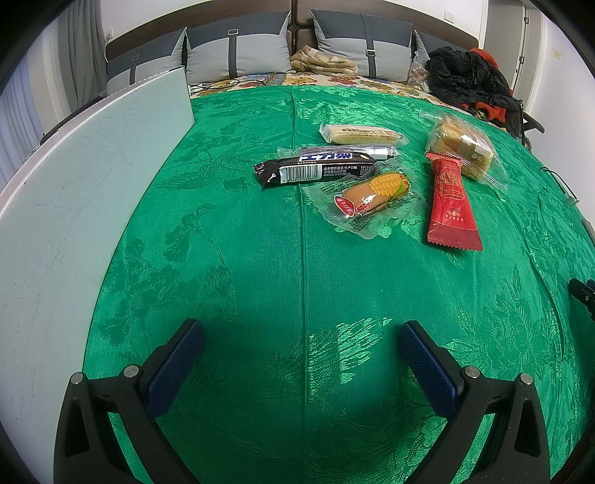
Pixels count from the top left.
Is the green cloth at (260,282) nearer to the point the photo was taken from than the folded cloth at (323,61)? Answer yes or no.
Yes
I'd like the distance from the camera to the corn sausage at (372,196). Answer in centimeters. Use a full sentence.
In this image, the depth of the corn sausage at (372,196) is roughly 15.0 cm.
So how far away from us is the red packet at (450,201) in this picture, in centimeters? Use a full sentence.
The z-distance from the camera to the red packet at (450,201) is 14.8 cm.
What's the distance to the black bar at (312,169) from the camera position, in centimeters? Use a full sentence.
The camera is separated from the black bar at (312,169) by 17.4 cm.
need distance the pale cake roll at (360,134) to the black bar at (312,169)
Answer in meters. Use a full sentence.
The pale cake roll at (360,134) and the black bar at (312,169) are 0.093 m apart.
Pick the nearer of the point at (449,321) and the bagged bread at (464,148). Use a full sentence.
Of the point at (449,321) and the bagged bread at (464,148), the camera is closer to the point at (449,321).
